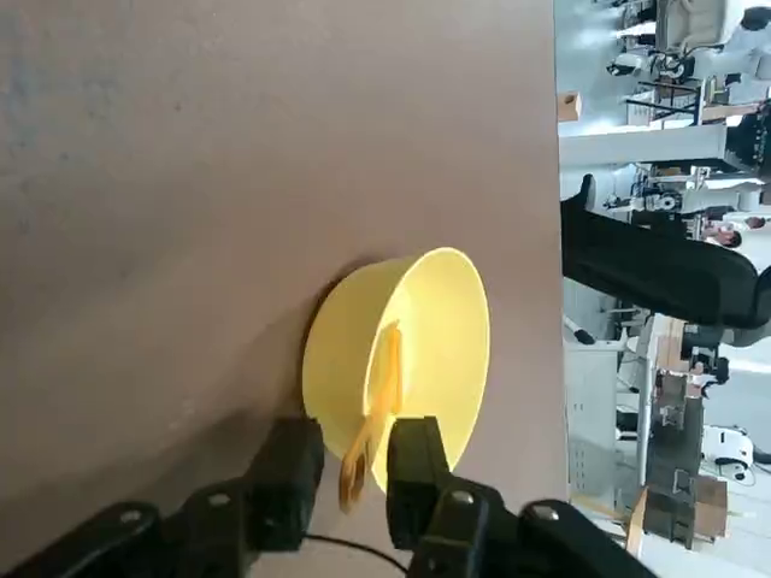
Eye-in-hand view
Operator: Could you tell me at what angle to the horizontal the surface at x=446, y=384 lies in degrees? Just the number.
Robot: 71
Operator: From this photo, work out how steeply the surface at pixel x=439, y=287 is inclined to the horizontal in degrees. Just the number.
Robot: 69
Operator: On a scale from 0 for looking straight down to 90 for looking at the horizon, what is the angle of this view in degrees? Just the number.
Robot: 56
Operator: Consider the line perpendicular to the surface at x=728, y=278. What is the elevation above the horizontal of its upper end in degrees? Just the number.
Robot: 37
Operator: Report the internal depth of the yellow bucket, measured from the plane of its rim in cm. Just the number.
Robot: 3.6
